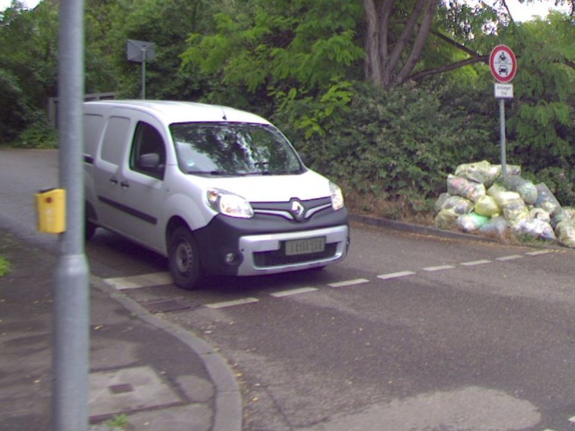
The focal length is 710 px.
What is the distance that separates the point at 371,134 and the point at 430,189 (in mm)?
1850

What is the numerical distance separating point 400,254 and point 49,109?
2090 cm

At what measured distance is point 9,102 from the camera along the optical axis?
26724 mm

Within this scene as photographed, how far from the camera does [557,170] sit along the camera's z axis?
1154 centimetres

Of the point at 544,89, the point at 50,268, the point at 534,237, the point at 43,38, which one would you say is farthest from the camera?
the point at 43,38

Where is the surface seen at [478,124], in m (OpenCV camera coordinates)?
(3.54, -1.60, 12.74)

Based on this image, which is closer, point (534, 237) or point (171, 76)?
point (534, 237)

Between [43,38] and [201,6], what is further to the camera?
[43,38]

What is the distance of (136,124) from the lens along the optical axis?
855 cm

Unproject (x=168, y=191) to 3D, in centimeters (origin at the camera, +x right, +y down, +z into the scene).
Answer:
(-119, -25, 766)

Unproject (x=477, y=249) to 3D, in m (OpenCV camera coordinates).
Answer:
(2.60, 0.46, 9.55)

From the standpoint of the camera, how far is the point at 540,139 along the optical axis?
11.6 meters

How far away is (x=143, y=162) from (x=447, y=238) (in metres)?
4.77

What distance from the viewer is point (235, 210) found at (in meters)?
7.17

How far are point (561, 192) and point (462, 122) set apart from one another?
221 cm

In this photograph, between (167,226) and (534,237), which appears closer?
(167,226)

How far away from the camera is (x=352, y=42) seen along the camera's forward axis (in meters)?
15.9

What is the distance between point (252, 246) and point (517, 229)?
4.97 m

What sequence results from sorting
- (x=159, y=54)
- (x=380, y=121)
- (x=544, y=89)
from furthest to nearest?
1. (x=159, y=54)
2. (x=380, y=121)
3. (x=544, y=89)

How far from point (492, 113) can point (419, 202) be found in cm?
358

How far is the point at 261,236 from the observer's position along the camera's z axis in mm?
6957

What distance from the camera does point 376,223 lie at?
11567 mm

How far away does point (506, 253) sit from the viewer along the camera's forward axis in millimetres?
9250
